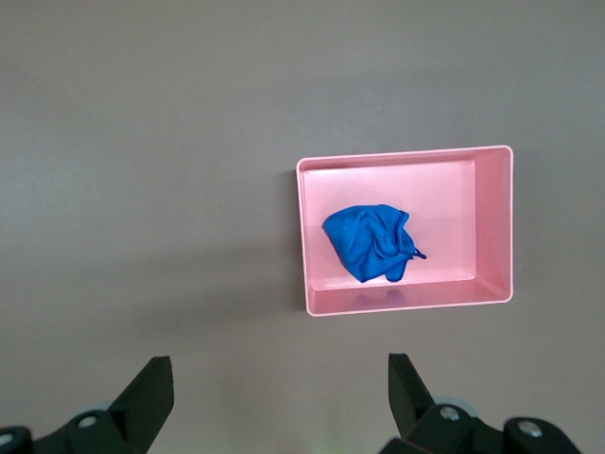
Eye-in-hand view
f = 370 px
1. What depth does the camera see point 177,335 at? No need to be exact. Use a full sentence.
Along the camera's viewing axis, point 177,335 is 67 cm out.
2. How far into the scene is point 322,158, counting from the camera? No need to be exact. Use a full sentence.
Measured from the camera, point 322,158 is 55 cm away.
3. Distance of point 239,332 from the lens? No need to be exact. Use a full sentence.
The camera depth at point 239,332 is 67 cm.
